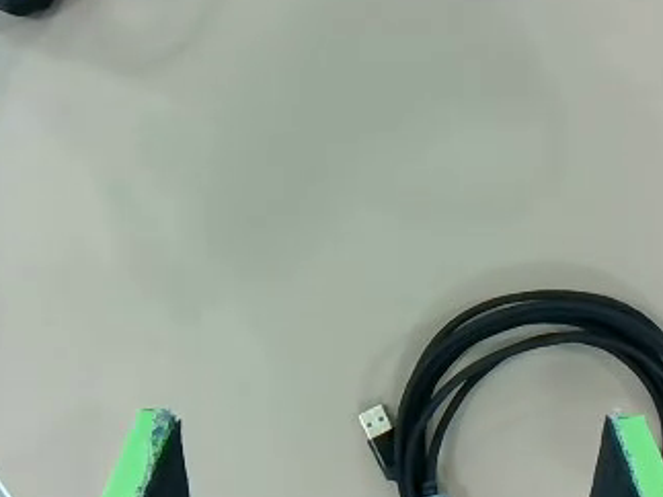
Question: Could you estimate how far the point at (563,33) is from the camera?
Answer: Approximately 35.2 centimeters.

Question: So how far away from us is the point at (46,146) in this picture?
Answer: Approximately 39.3 centimeters.

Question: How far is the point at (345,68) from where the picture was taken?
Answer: Approximately 36.9 centimeters.

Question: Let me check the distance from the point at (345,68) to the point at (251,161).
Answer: Approximately 6.7 centimeters.

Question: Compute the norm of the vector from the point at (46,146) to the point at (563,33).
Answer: Approximately 28.6 centimeters.

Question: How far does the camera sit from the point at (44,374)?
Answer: Approximately 37.3 centimeters.

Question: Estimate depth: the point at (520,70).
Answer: Approximately 35.3 centimeters.

